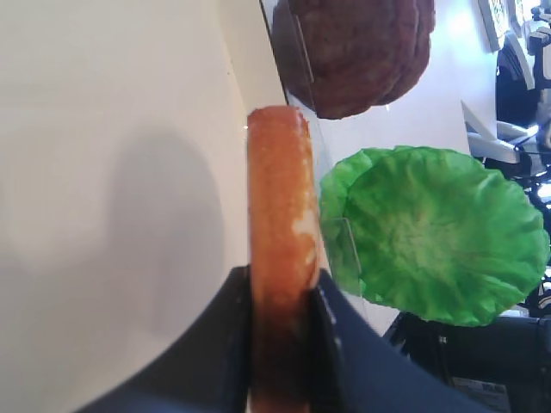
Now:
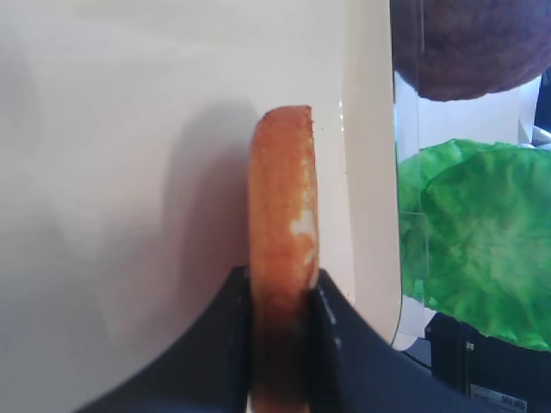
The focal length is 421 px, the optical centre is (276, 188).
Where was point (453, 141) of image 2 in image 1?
[362, 151]
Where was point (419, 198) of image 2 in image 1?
[345, 204]
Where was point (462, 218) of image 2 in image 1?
[383, 217]
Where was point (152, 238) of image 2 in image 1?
[71, 270]
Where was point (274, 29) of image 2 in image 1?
[167, 84]
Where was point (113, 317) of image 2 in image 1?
[42, 340]
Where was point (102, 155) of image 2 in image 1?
[14, 207]
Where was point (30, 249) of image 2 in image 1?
out of view
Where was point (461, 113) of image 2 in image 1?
[391, 123]
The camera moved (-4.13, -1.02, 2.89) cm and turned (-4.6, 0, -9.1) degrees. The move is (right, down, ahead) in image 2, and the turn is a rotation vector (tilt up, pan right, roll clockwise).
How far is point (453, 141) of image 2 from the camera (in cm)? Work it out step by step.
In image 1: (362, 151)
Lens distortion: small
Corrected for the turn = (362, 151) rotated by (4.6, 0, 9.1) degrees = (370, 131)
Parallax in x = 370 − 453 = -83 px
Pixels from centre = 370 − 276 = 94 px
Depth = (focal length × move right − pixels from centre × move ahead) / parallax = (421 × (-4.13) − 94 × 2.89) / (-83) = (-1738.73 − 271.66) / (-83) = -2010.39 / (-83) = 24.2 cm
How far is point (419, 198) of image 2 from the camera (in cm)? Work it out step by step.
In image 1: (345, 204)
Lens distortion: small
Corrected for the turn = (345, 204) rotated by (4.6, 0, 9.1) degrees = (344, 181)
Parallax in x = 344 − 419 = -75 px
Pixels from centre = 344 − 276 = 68 px
Depth = (focal length × move right − pixels from centre × move ahead) / parallax = (421 × (-4.13) − 68 × 2.89) / (-75) = (-1738.73 − 196.52) / (-75) = -1935.25 / (-75) = 25.8 cm
